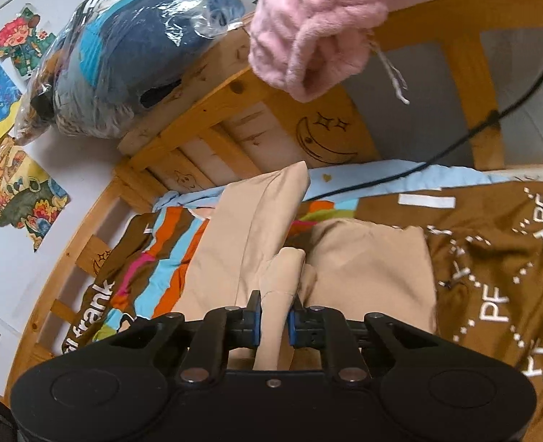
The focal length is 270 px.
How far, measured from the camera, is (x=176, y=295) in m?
0.49

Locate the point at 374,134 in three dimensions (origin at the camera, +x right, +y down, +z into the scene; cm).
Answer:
(14.3, -12.1, 34.3)

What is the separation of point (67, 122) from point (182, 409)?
778 millimetres

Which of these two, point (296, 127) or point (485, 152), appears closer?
point (485, 152)

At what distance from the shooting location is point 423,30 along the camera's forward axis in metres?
0.18

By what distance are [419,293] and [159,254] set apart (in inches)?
23.35

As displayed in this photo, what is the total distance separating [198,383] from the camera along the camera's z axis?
0.166ft

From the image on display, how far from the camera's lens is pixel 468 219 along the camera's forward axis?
0.22m

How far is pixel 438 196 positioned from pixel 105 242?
36.69 inches

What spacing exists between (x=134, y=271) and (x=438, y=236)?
65.1 centimetres

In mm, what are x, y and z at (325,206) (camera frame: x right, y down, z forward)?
(76, -20, 374)

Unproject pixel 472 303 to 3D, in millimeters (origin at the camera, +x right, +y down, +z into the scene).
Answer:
(169, 68, 172)

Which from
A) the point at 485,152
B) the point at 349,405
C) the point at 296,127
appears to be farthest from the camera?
the point at 296,127

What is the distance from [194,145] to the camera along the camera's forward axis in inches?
23.15

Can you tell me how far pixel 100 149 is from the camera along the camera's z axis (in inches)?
31.94

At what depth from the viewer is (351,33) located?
177 millimetres

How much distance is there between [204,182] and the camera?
0.69m

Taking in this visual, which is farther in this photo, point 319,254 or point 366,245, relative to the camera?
point 319,254

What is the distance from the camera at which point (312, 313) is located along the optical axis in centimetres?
9.5

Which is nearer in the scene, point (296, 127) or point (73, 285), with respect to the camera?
point (296, 127)

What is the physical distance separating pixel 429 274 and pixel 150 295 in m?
0.55

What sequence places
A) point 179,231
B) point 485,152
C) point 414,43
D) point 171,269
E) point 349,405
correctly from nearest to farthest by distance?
1. point 349,405
2. point 414,43
3. point 485,152
4. point 171,269
5. point 179,231

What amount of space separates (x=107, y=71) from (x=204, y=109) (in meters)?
0.22
